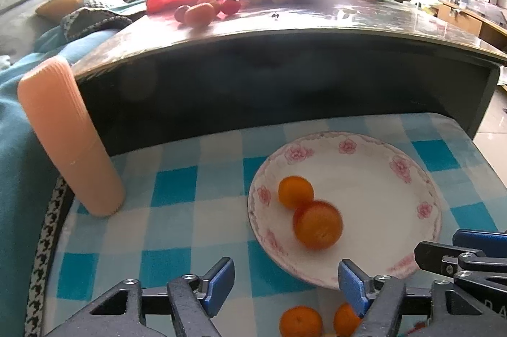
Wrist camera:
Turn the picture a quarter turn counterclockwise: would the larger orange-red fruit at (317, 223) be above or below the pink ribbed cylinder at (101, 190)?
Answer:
above
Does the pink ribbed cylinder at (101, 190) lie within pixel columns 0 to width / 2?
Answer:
yes
